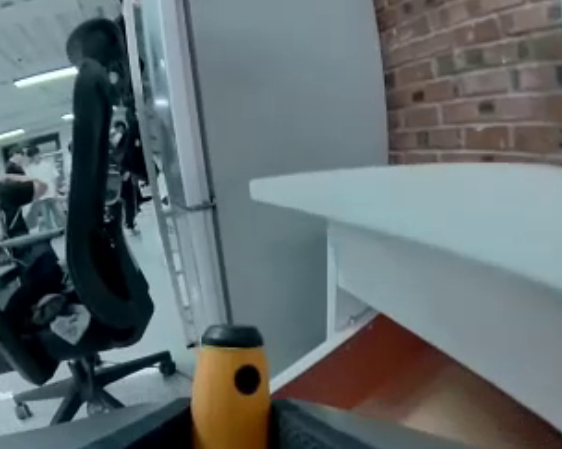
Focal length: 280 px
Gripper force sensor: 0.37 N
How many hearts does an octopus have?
An octopus has three hearts.
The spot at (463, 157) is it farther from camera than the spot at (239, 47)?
Yep.
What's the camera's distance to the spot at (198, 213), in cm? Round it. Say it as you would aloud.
Fifty-six centimetres.
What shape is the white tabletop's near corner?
The tabletop's near corner is rounded.
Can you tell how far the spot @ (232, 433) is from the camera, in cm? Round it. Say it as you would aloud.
Eight centimetres.
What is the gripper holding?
It appears to be holding an orange, handle-like object with a black end.
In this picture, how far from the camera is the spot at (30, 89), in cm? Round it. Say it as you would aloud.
Three hundred eleven centimetres.
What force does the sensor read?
The gripper force sensor reads 0.37 N.
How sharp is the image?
Slightly blurry and grainy.
